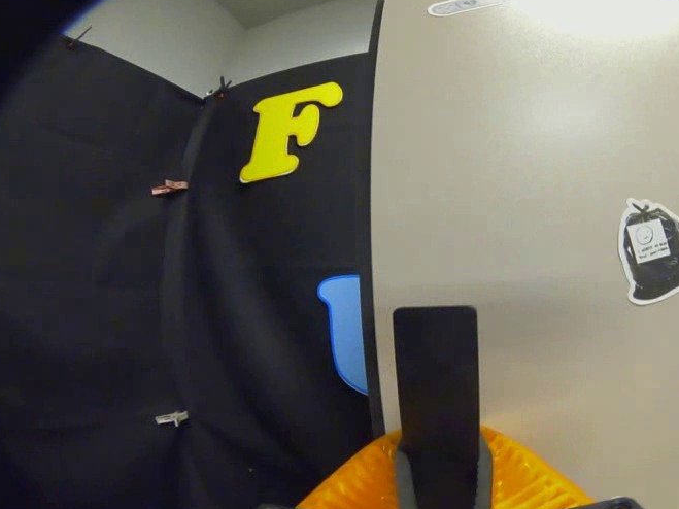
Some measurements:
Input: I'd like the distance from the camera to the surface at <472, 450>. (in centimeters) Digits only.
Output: 9.1
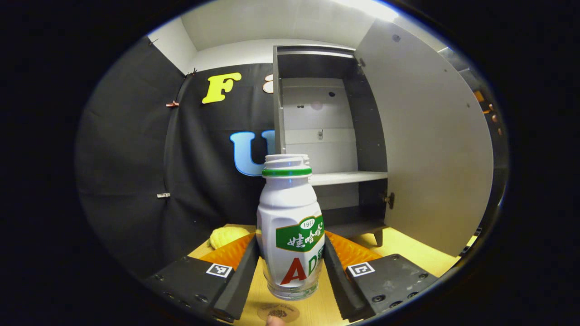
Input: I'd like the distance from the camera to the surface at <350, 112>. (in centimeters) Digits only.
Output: 34.5
